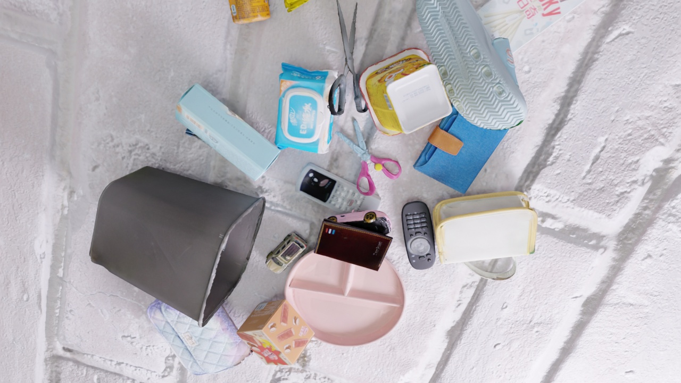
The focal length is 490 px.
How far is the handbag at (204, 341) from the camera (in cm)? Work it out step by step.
Opposite edges: (157, 299), (211, 374)
Real size ≈ 18.0 cm
Size in pixels = √((211 - 157)² + (374 - 299)²) = 92 px
Depth = focal length · real size / size in pixels = 490 · 18.0 / 92 = 95.9 cm
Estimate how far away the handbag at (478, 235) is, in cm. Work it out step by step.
Opposite edges: (433, 228), (537, 228)
Real size ≈ 18.0 cm
Size in pixels = 537 - 433 = 104 px
Depth = focal length · real size / size in pixels = 490 · 18.0 / 104 = 84.8 cm
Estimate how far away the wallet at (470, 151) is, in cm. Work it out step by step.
Opposite edges: (413, 166), (508, 130)
Real size ≈ 16.5 cm
Size in pixels = √((508 - 413)² + (166 - 130)²) = 102 px
Depth = focal length · real size / size in pixels = 490 · 16.5 / 102 = 79.3 cm
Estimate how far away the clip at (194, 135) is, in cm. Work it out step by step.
Opposite edges: (185, 129), (209, 145)
Real size ≈ 4.9 cm
Size in pixels = √((209 - 185)² + (145 - 129)²) = 29 px
Depth = focal length · real size / size in pixels = 490 · 4.9 / 29 = 82.8 cm
